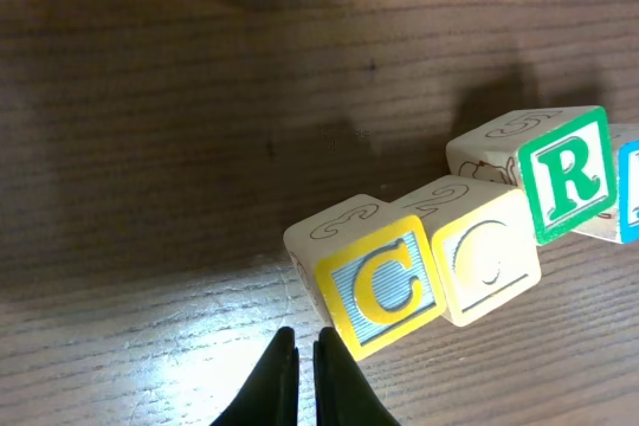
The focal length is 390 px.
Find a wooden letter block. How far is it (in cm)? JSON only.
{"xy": [537, 149], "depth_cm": 9.7}
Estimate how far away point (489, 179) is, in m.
0.108
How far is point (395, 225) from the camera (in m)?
0.088
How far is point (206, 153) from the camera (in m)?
0.105
